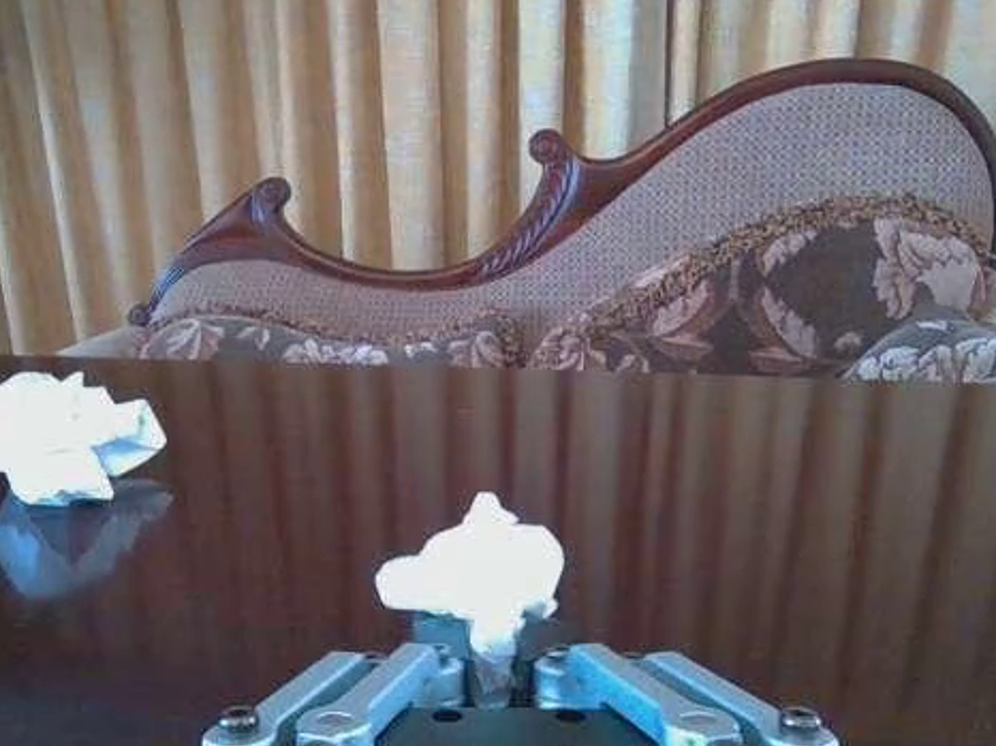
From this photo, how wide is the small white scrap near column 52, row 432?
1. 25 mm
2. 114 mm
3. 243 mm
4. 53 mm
4. 53 mm

